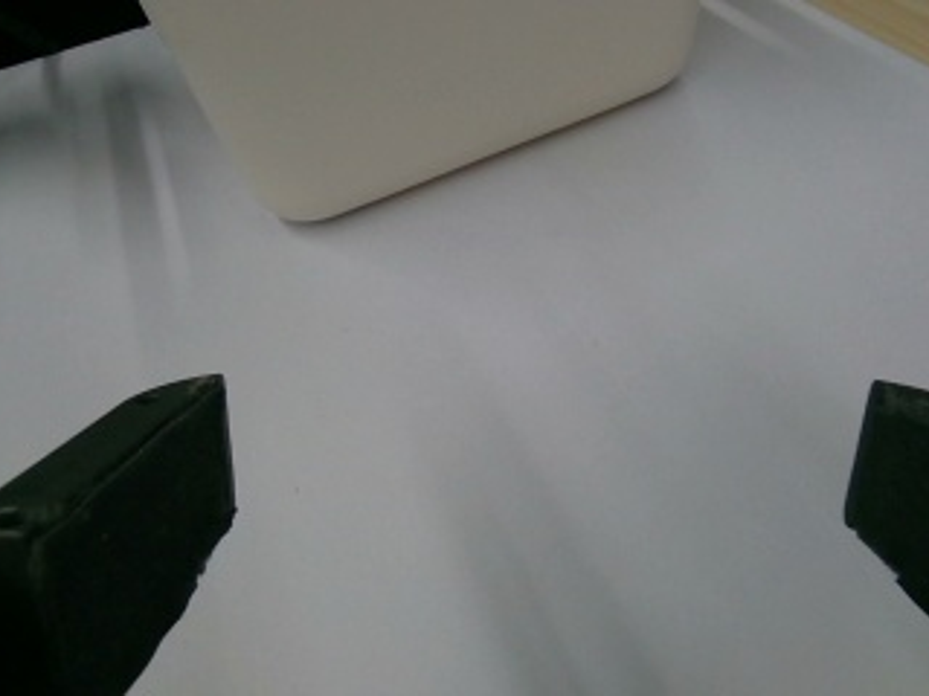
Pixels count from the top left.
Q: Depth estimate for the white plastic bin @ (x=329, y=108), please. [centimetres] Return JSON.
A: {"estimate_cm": 25.8}
